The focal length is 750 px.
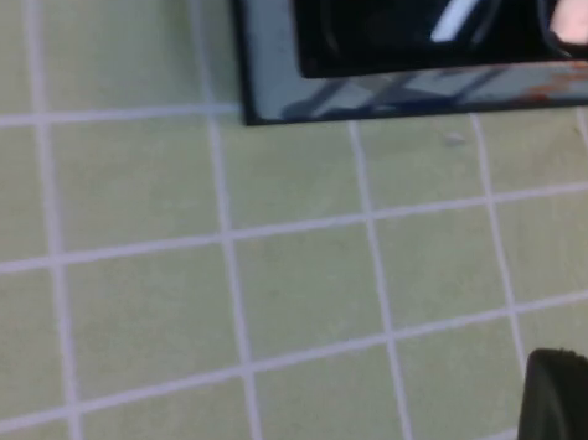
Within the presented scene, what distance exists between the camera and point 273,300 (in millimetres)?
221

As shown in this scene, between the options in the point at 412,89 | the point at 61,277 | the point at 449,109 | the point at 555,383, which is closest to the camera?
the point at 555,383

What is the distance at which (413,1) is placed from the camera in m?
0.23

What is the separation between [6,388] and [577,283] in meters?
0.19

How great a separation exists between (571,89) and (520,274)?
70mm

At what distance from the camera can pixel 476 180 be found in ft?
0.84

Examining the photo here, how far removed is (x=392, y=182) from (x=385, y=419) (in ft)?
0.25

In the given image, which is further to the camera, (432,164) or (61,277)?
(432,164)

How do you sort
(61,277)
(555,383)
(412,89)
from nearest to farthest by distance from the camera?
(555,383) < (61,277) < (412,89)

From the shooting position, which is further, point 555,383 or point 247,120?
point 247,120

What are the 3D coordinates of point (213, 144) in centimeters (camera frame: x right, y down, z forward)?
(-2.5, -2.3, 23.3)

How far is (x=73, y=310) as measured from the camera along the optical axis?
205 mm

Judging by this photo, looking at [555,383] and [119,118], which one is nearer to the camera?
[555,383]

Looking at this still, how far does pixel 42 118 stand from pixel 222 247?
0.06 metres

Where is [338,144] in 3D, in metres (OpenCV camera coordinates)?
(0.014, -0.025, 0.245)

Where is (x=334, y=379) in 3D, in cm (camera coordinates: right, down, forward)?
(1.2, 4.8, 22.1)

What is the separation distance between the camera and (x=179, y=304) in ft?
0.70

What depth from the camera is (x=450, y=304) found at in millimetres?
241

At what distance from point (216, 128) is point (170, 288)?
0.05 m

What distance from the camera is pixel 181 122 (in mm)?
231

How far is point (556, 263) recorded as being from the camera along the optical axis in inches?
10.19

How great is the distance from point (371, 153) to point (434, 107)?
3.1cm

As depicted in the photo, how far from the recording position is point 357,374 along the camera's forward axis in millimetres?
224
